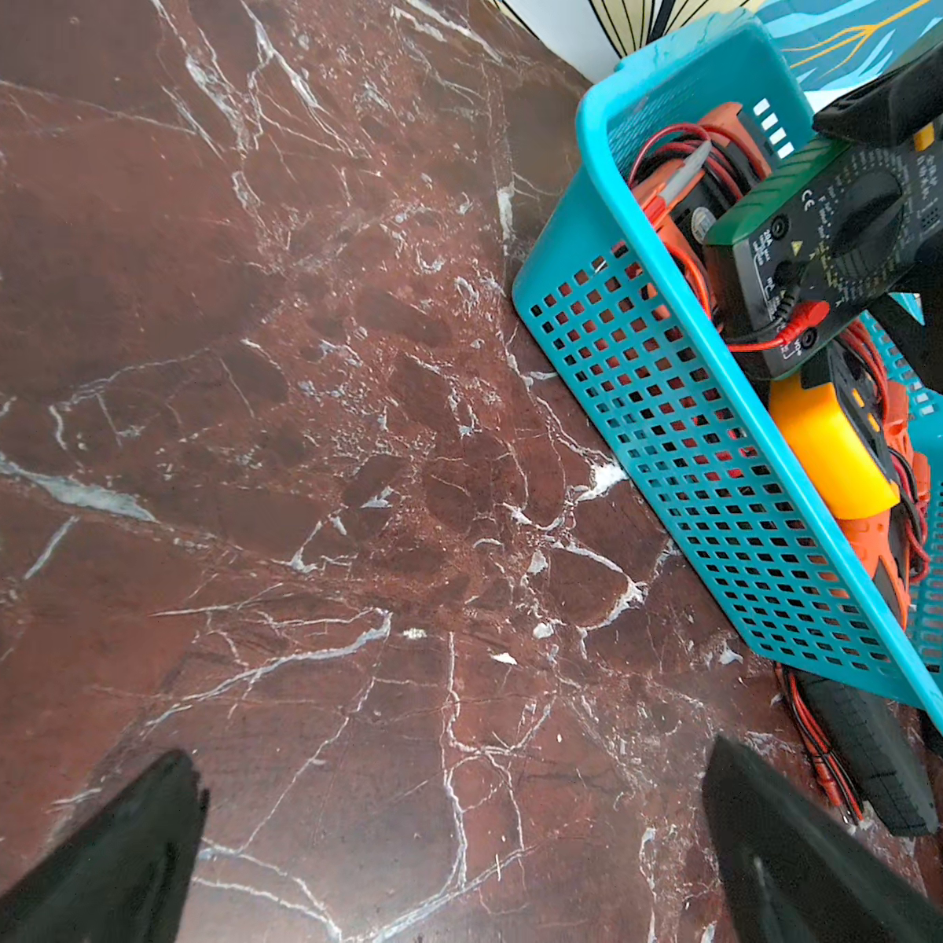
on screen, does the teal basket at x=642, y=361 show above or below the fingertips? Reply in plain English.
In the image, the teal basket at x=642, y=361 is above the fingertips.

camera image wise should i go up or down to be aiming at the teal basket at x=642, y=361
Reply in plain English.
To face the teal basket head-on, the arm should shift in its camera frame up.

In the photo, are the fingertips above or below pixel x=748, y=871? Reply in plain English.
The fingertips appear above pixel x=748, y=871 in the photo.

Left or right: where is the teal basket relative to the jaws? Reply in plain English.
To reach the teal basket, the hand has to go right.

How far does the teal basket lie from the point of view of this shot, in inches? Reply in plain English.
From the viewpoint of this photo, the teal basket is 10.1 inches away.

